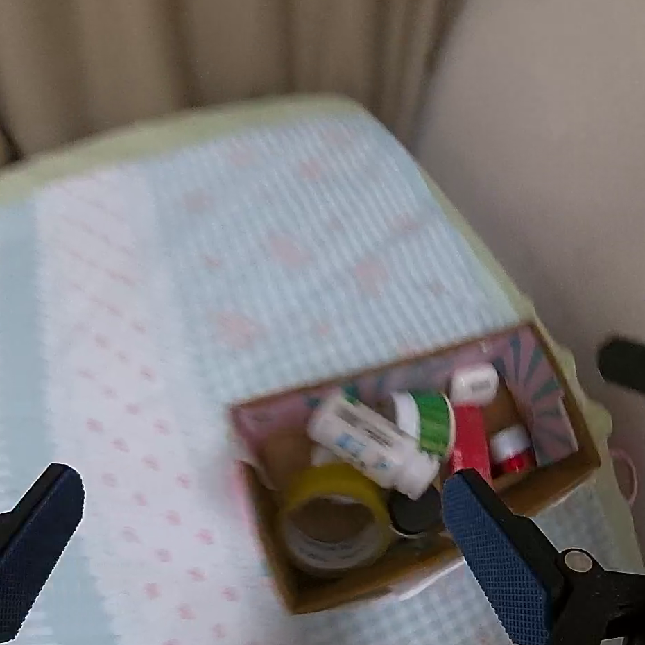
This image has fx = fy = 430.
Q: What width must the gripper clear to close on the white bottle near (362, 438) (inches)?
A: The real-world width of the white bottle near (362, 438) is close to 1.8 in.
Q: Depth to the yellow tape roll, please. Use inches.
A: The yellow tape roll appears at a camera distance of 14.4 in.
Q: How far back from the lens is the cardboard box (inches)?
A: Relative to the camera, the cardboard box sits at a depth of 13.3 in.
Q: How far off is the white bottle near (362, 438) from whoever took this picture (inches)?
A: Seen from the camera, the white bottle near (362, 438) lies at a depth of 12.5 in.
